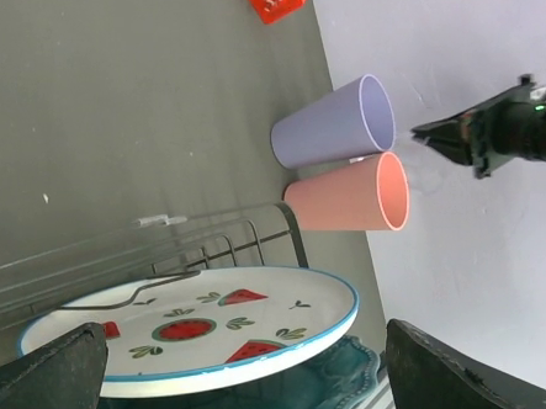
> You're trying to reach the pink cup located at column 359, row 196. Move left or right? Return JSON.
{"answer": "right"}
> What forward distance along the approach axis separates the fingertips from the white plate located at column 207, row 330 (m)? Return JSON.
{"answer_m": 0.080}
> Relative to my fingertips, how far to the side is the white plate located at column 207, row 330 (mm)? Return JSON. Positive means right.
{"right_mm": -22}
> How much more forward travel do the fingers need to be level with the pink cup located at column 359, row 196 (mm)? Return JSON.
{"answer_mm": 311}
